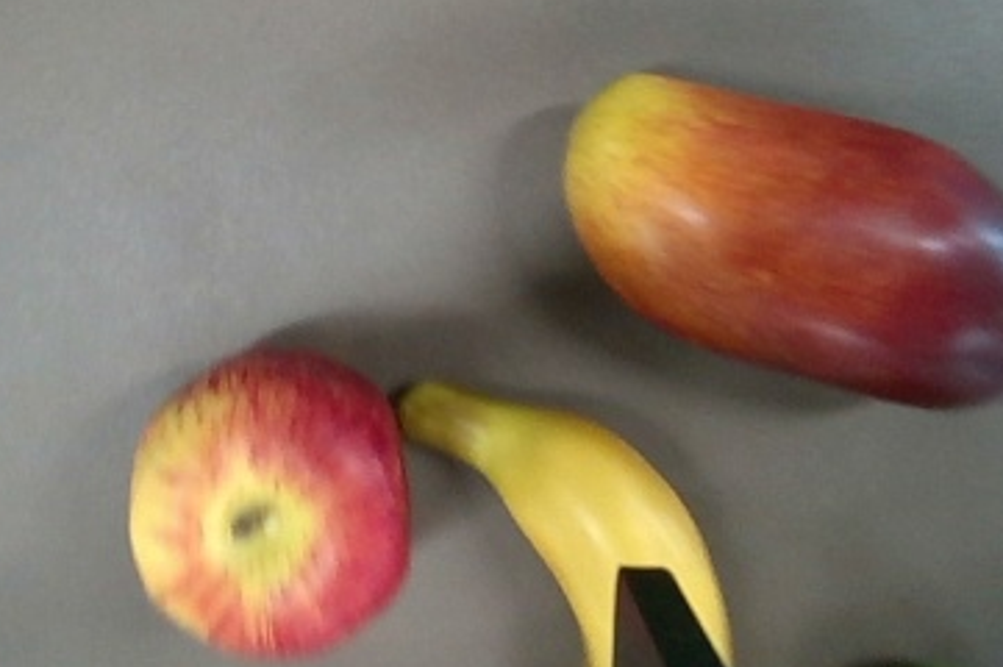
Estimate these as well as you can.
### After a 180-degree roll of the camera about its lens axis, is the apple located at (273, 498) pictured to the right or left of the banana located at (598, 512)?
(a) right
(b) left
(a) right

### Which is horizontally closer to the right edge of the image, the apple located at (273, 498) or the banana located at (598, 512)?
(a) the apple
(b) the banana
(b) the banana

